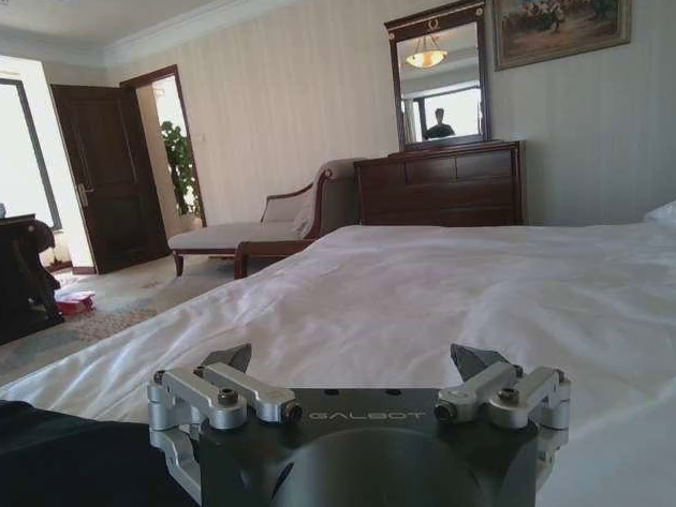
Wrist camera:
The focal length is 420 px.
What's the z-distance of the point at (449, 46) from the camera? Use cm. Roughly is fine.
~307 centimetres.
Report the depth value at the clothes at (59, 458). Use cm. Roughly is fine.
~40 centimetres.
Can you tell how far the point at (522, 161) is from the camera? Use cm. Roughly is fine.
~276 centimetres.
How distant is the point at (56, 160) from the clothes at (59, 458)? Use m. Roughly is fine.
~4.98 metres.
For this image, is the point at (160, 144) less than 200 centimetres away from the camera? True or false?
False.
